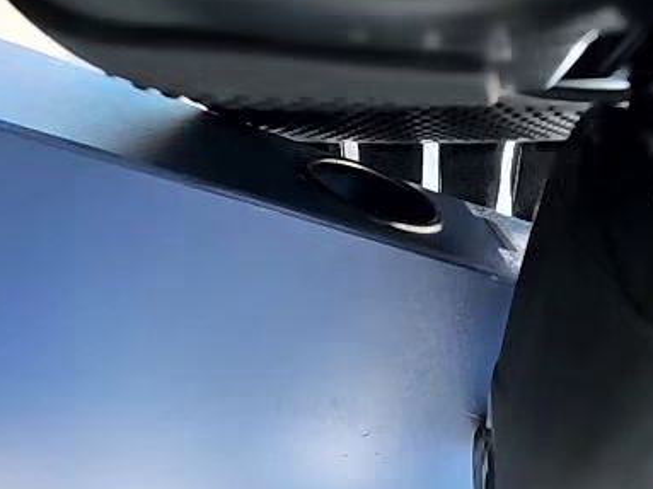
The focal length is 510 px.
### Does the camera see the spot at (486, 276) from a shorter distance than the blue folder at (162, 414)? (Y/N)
Y.

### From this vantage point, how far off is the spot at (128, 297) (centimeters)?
Looks like 10.1 centimeters.

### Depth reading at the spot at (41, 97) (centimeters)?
Roughly 9.6 centimeters from the viewpoint.

